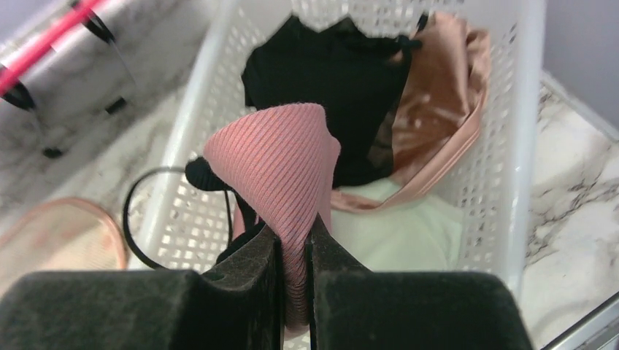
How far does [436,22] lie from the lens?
25.7 cm

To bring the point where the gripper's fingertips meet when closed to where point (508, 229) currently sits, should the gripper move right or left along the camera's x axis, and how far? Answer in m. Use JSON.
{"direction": "right", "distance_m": 0.131}

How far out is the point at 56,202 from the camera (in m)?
0.395

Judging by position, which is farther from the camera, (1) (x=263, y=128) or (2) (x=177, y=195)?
(2) (x=177, y=195)

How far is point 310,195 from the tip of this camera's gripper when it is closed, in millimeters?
33

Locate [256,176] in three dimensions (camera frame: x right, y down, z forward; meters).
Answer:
(-0.020, 0.000, 0.115)

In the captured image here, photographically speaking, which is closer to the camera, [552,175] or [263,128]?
[263,128]

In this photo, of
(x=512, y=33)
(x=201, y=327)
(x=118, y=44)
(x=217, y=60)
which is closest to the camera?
(x=201, y=327)

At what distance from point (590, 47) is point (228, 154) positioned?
36.5 cm

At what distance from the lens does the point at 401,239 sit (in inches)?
10.83

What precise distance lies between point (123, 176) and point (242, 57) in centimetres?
21.8

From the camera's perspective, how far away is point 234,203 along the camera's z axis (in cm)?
32.5

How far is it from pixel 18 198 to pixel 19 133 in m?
0.097

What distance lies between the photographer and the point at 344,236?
292 mm

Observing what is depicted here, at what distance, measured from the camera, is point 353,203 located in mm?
292

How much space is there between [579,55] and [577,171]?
0.115 meters

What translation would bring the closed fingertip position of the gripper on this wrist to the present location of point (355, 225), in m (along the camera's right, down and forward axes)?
(0.047, 0.026, 0.143)

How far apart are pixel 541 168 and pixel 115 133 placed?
1.591 ft

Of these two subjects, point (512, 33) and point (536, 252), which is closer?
point (512, 33)

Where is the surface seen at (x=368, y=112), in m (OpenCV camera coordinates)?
(0.045, -0.051, 0.252)

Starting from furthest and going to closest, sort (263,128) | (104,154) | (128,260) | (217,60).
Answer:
(104,154) > (128,260) > (217,60) > (263,128)

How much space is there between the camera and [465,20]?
252mm

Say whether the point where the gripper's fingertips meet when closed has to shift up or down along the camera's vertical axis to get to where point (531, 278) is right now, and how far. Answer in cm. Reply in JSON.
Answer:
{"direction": "down", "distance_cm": 7.1}

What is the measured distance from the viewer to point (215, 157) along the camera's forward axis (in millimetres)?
124

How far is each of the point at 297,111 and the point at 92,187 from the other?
1.261 ft

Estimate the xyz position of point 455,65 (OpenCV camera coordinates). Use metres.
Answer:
(0.116, -0.090, 0.254)

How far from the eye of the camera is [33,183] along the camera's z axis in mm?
410
